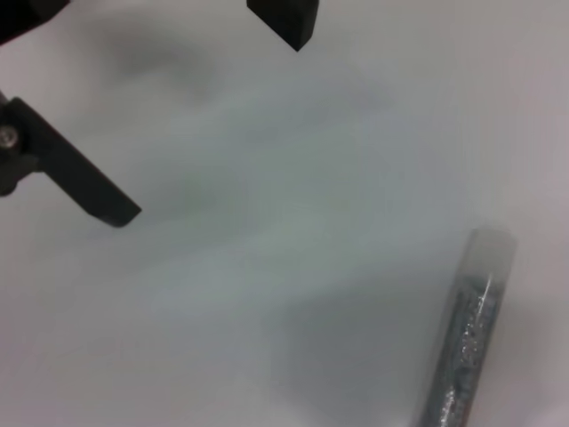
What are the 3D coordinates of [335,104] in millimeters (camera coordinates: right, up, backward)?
(18, 43, -210)

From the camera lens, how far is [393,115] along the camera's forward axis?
20.7cm

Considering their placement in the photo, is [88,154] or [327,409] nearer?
[327,409]

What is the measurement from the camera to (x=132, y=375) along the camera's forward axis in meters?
0.198

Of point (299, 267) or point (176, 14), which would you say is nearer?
point (299, 267)

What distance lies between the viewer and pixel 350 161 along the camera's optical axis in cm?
20.5

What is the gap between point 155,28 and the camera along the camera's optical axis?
222 millimetres

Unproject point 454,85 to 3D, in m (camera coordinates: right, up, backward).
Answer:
(0.063, 0.049, -0.207)

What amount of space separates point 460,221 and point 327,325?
0.203ft

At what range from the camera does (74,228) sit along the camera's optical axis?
0.209 metres

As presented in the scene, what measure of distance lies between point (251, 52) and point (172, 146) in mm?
49

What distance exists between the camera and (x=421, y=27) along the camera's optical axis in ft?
0.697

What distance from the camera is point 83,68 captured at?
22.1cm

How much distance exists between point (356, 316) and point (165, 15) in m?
0.143

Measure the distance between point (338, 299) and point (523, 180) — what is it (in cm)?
8.0

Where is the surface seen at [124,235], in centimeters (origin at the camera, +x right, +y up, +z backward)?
(-6.3, -0.8, -20.7)

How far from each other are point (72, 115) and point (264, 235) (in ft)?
0.303

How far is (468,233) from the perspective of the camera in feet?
0.645

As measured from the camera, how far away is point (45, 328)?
0.203m

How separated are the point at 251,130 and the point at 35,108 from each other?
0.089 meters
